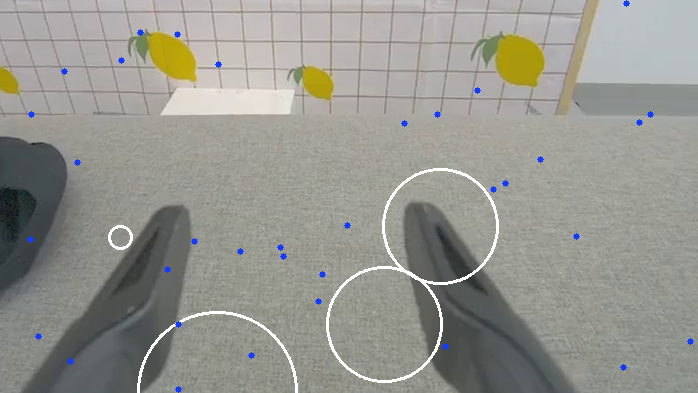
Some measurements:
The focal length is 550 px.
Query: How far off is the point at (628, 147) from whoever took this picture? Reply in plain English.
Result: Roughly 0.417 meters.
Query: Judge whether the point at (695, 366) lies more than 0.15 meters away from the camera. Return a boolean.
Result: True
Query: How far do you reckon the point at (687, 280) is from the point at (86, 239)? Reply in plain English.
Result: My estimate is 0.333 meters.
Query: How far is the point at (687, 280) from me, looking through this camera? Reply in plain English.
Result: It's 0.310 meters away.
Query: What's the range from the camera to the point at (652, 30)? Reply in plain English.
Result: Somewhere near 1.051 meters.
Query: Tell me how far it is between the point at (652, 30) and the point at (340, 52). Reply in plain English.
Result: About 0.580 meters.
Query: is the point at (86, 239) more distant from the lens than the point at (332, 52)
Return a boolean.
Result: False
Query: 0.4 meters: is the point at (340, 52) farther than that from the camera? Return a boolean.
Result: True
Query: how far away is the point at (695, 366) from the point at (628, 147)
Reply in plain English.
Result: I'd say 0.192 meters.
